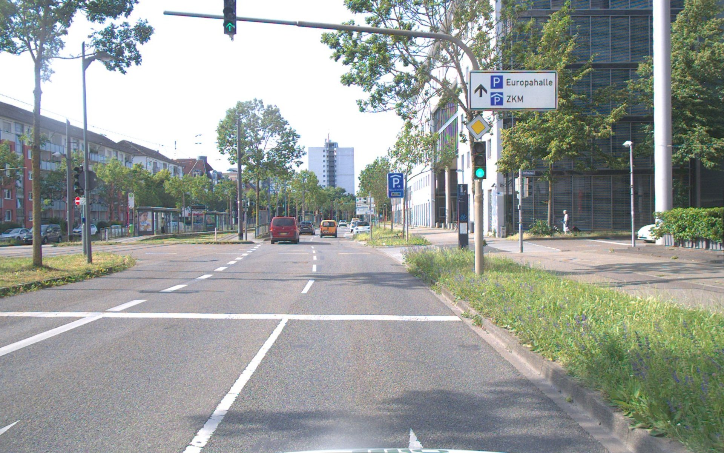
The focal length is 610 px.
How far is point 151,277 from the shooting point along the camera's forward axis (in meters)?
16.5

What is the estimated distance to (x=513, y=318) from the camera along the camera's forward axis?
8.10 metres

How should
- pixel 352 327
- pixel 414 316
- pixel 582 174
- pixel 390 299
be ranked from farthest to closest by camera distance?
1. pixel 582 174
2. pixel 390 299
3. pixel 414 316
4. pixel 352 327

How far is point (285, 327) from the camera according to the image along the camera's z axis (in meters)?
8.99

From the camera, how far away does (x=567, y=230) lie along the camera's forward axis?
137 feet

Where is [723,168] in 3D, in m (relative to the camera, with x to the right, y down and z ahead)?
(24.54, -3.61, 42.09)

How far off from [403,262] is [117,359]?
16995 millimetres

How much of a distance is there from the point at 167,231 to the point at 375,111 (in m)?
48.9

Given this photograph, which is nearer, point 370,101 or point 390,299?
point 390,299

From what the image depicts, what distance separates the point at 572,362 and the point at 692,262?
13487 millimetres

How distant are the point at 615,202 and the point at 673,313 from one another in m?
37.0

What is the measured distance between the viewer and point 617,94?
121 feet

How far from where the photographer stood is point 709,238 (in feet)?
67.0

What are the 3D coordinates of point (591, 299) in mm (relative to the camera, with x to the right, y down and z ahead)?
(3381, 1105, 9189)

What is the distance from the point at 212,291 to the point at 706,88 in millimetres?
34476

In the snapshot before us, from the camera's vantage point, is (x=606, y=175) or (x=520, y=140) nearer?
(x=520, y=140)

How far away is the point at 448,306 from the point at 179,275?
368 inches

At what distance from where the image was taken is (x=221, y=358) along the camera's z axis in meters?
6.90

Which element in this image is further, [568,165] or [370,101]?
[568,165]

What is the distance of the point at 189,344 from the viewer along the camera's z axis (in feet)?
25.1

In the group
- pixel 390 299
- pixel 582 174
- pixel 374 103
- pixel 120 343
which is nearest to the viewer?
pixel 120 343

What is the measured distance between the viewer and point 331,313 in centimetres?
1040

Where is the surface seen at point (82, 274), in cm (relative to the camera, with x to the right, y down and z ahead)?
(-741, 127, 1580)
